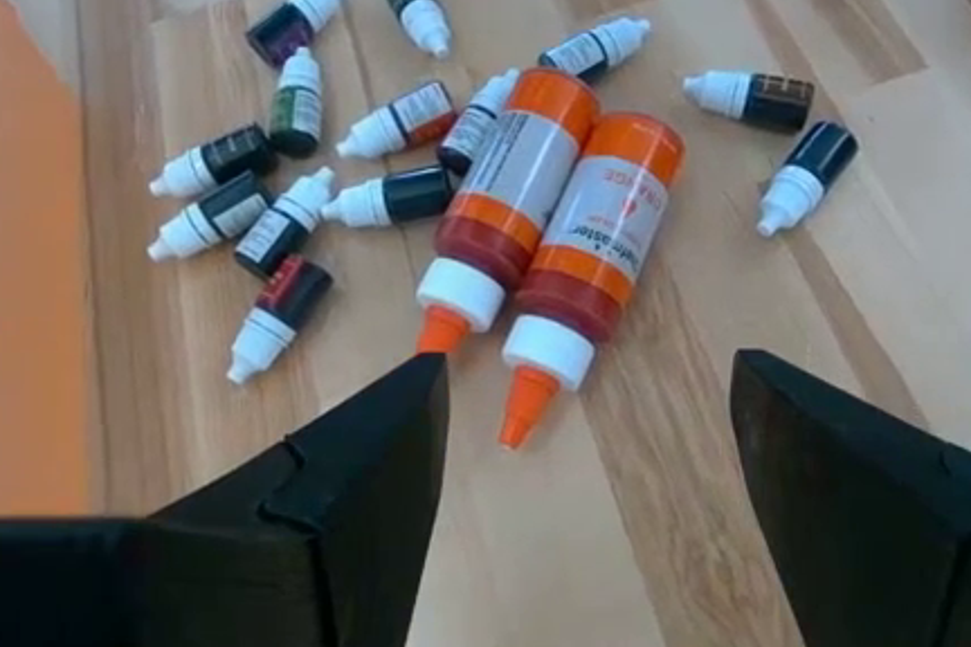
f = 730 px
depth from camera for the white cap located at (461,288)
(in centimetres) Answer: Estimated at 23.6 centimetres.
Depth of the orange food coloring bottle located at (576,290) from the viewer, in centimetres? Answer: It's 22.8 centimetres away.
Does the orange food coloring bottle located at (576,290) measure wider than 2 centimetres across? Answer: Yes.
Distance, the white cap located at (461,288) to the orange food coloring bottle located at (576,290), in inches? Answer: Best guess: 1.5 inches.
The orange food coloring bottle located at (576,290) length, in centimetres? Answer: I'd say 11.9 centimetres.
